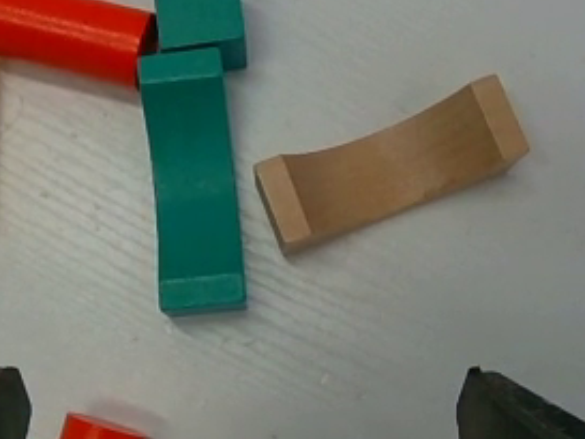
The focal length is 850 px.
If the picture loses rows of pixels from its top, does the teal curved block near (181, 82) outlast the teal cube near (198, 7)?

yes

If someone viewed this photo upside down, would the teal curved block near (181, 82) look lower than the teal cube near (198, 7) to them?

no

